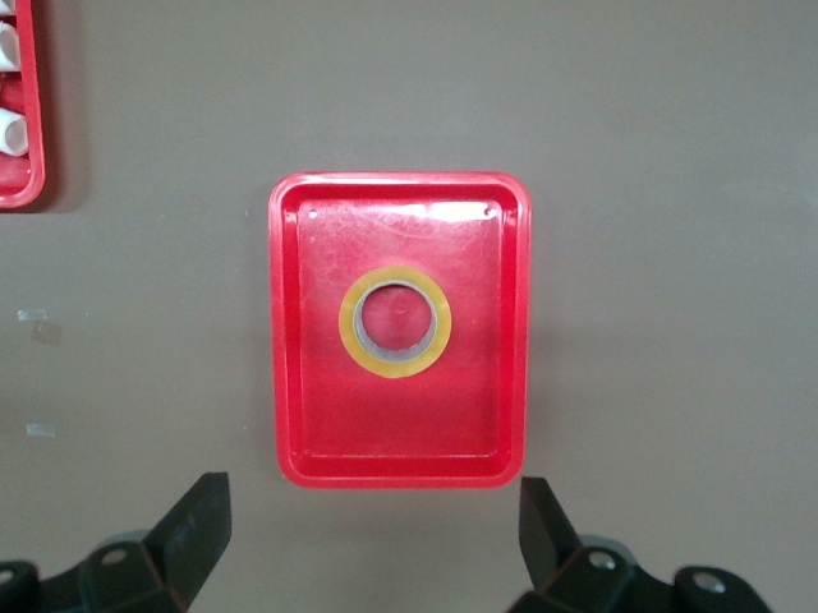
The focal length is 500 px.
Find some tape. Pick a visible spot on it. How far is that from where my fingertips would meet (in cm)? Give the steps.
Where the fingertips would meet: pixel (379, 488), depth ≈ 16.4 cm
Tape: pixel (387, 363), depth ≈ 49.3 cm
Ahead = object depth - fingertip depth = 49.3 - 16.4 = 32.9 cm
Right of the fingertips ≈ -1.3 cm
Down from the fingertips ≈ -0.5 cm
Distance = √(ahead² + right² + down²) = √(32.9² + (-1.3)² + (-0.5)²) = 32.9 cm
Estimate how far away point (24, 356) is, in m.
0.545
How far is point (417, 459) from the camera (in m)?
0.555
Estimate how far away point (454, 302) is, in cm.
53.6
